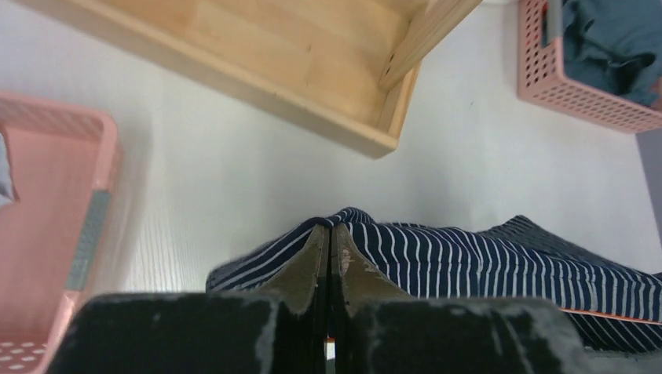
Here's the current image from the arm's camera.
Q1. Is the surface at 583,76 or is the surface at 220,90 the farther one from the camera?
A1. the surface at 583,76

Q2. How far away from the viewer does the surface at 137,212 sit?
A2. 35.4 cm

Q3. How far from the camera would you say the surface at 331,212 is?
A3. 41.7 cm

